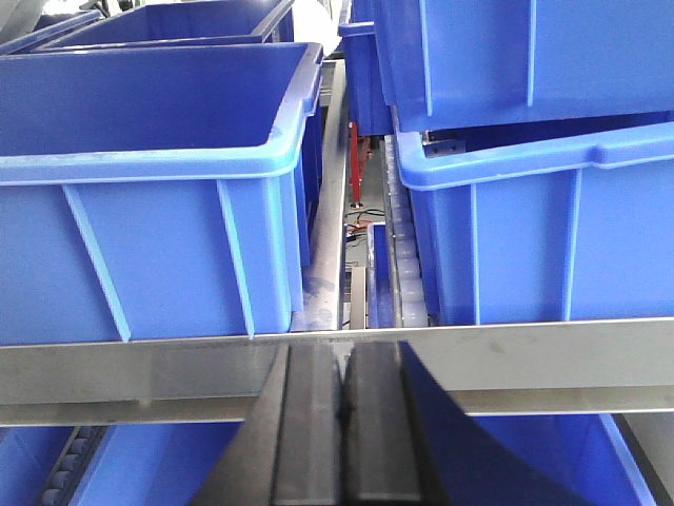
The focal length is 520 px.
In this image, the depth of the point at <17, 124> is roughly 67 cm.
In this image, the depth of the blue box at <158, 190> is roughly 34 cm.
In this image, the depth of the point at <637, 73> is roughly 32 cm.
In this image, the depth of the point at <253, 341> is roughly 41 cm.
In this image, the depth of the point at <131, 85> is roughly 64 cm.
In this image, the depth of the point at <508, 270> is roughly 37 cm.
